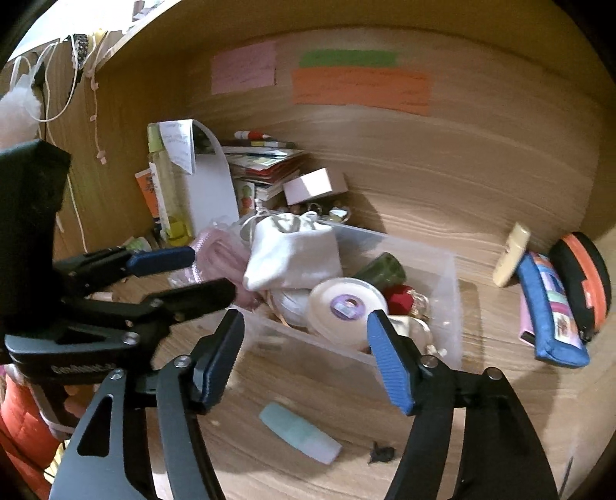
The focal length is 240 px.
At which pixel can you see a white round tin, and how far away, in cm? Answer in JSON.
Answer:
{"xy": [347, 308], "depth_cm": 18.7}

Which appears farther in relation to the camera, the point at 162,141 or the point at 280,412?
the point at 162,141

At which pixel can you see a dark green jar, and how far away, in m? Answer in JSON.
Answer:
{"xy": [383, 269], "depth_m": 0.240}

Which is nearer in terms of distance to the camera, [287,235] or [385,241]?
[287,235]

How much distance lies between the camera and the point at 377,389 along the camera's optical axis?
0.168 m

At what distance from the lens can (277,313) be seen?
0.723ft

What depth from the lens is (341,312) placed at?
0.184 meters

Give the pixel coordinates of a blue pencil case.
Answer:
[551, 308]

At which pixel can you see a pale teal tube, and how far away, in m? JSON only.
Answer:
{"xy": [298, 431], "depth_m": 0.149}

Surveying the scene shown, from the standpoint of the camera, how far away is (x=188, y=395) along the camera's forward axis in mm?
60

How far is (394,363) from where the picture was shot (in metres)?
0.079

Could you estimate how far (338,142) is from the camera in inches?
13.10

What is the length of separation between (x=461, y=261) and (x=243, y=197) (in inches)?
14.08

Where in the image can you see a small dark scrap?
[379,454]

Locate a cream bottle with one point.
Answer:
(510, 250)

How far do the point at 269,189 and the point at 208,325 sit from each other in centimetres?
19.5

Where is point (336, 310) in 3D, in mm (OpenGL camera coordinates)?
(25, -44, -186)

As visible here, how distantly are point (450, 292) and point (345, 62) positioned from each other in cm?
32.5

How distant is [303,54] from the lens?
264 millimetres

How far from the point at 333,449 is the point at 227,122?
50.2cm

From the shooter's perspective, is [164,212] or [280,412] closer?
[280,412]

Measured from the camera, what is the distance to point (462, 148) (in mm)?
251

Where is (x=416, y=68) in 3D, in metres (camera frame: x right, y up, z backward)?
(0.149, 0.249, -0.215)
